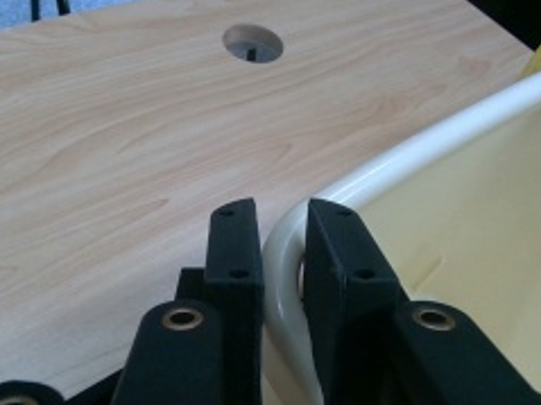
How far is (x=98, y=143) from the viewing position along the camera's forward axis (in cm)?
30.7

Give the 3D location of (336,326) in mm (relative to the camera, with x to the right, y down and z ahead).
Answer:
(10, 20, 79)

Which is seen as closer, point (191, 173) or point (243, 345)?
point (243, 345)

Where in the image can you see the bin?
(483, 125)

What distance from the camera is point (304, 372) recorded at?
0.303 ft

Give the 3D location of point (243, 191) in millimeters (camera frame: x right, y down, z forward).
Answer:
(-18, -7, 309)

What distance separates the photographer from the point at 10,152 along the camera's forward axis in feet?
0.95

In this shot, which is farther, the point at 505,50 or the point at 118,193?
the point at 505,50

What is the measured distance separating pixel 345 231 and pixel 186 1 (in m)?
0.38

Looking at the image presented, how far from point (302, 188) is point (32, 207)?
163 millimetres

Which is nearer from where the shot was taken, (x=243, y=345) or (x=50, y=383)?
(x=243, y=345)

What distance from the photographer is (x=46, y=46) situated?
350 millimetres

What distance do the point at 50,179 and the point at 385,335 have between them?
0.26 metres

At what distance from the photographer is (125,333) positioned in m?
0.24

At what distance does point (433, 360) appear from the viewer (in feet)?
0.21

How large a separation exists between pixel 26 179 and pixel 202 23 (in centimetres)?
20.1

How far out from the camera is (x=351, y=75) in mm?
403

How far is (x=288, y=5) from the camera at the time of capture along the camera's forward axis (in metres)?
0.44
